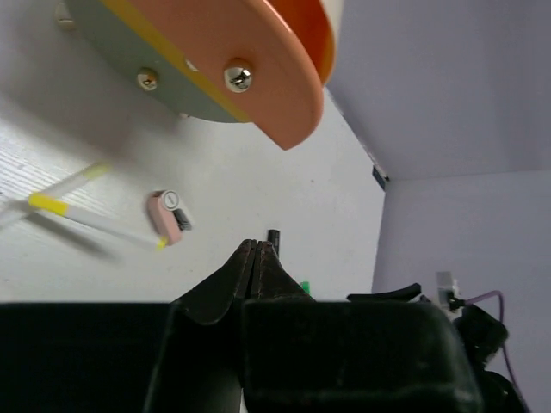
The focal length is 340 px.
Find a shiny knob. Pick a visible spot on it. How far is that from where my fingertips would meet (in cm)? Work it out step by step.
Where the fingertips would meet: pixel (256, 247), depth ≈ 14.9 cm
Shiny knob: pixel (148, 77), depth ≈ 34.4 cm
Ahead = object depth − fingertip depth = 34.4 − 14.9 = 19.5 cm
Right of the fingertips ≈ -11.8 cm
Down from the fingertips ≈ -15.2 cm
Distance = √(ahead² + right² + down²) = √(19.5² + (-11.8)² + (-15.2)²) = 27.4 cm
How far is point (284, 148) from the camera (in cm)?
32.6
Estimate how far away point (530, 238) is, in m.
0.813
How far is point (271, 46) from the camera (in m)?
0.219
